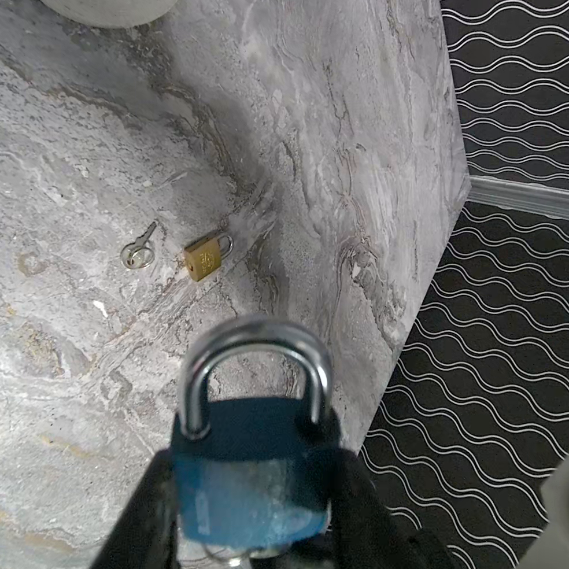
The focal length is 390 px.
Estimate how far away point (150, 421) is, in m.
0.298
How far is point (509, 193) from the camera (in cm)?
75.4
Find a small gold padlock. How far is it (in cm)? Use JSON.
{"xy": [204, 256], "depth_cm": 28.1}
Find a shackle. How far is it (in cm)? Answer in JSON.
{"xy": [250, 333], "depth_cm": 7.6}
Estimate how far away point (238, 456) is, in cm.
8.0
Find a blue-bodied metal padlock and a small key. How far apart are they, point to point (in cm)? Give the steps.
Blue-bodied metal padlock: at (254, 449), depth ≈ 8.1 cm
Small key: at (138, 254), depth ≈ 25.3 cm
Offset across the image ≈ 8.4 cm
Depth offset = 25.3 − 8.1 = 17.2 cm
Distance = √(offset across the image² + depth offset²) = √(8.4² + 17.2²) = 19.1 cm
